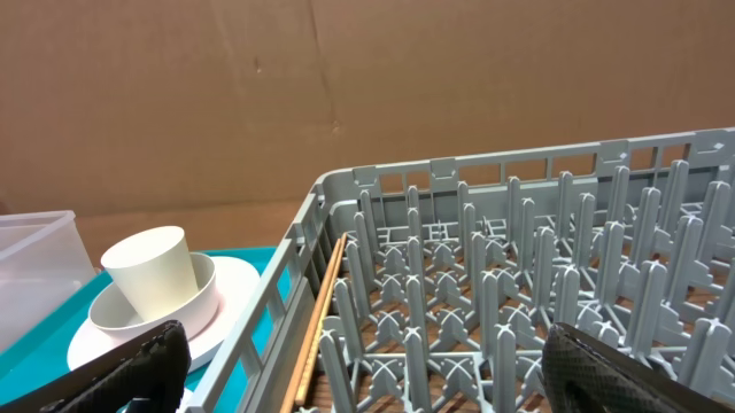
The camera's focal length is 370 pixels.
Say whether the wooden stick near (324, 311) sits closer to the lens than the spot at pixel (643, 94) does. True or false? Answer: True
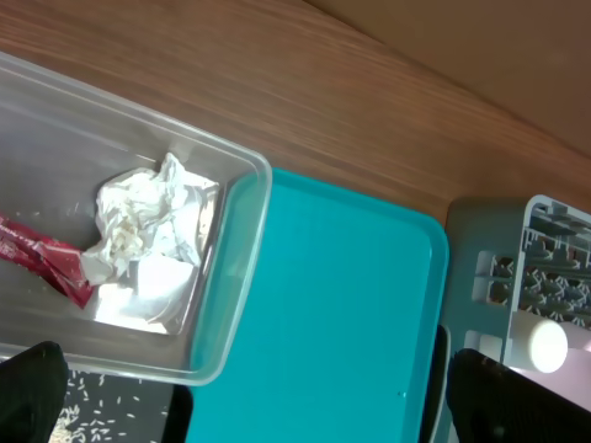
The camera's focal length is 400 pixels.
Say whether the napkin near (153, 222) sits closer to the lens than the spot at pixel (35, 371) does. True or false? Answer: False
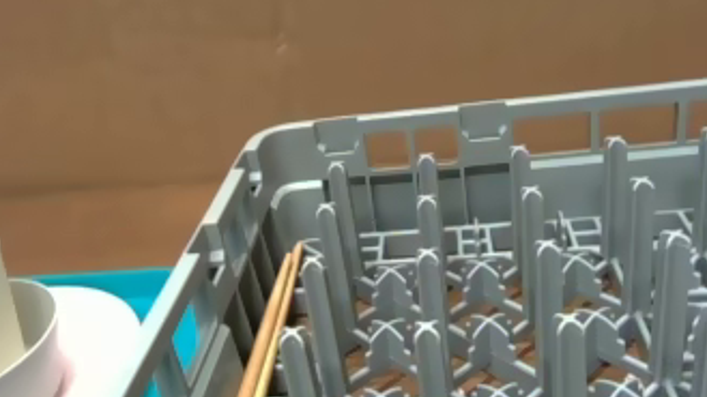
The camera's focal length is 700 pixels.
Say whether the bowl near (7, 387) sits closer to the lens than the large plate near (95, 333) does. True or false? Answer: True
